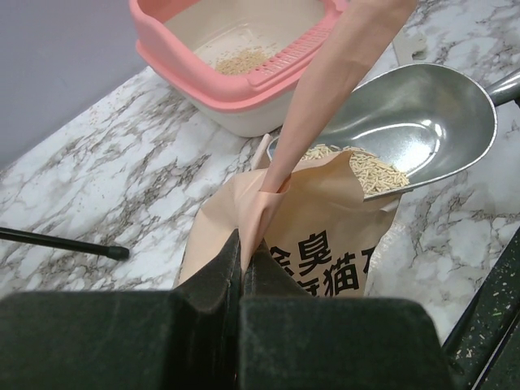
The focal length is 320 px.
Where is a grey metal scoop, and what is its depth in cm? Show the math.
Position in the image: (423, 117)
Opposite edges: (401, 67), (442, 178)
Span in pixels = √((442 − 401)² + (178 − 67)²) = 118 px
Actual span ≈ 7.8 cm
Depth = focal length × actual span ÷ span in pixels = 320 × 7.8 ÷ 118 = 21.2 cm
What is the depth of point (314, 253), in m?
0.171
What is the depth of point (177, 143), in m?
0.522
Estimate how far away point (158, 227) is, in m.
0.436
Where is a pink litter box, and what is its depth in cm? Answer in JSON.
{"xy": [236, 56], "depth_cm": 61.8}
